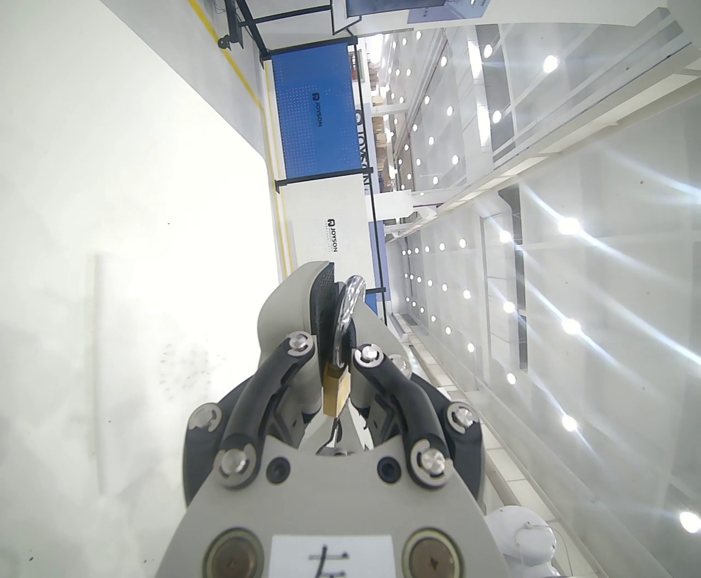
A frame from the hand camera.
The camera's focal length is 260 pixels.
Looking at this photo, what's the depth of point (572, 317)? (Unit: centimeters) Approximately 383.4 cm.
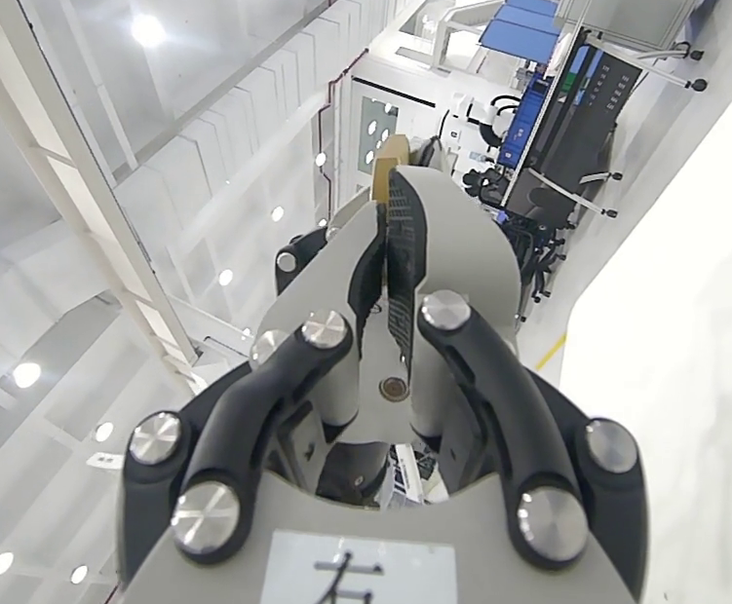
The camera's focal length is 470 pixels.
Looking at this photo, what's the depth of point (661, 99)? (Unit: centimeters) Approximately 275.2 cm.
